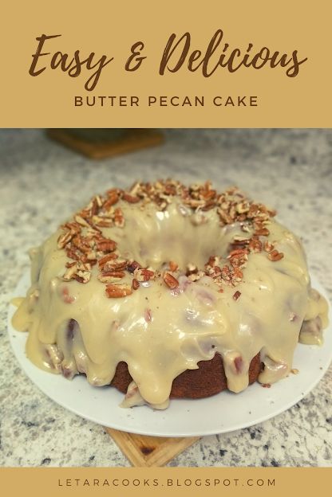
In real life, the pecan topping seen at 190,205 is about 7.5 in long.
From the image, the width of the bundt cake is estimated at 9.5 in.
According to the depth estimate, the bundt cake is 24.1 in from the camera.
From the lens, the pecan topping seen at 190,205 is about 29.2 in away.
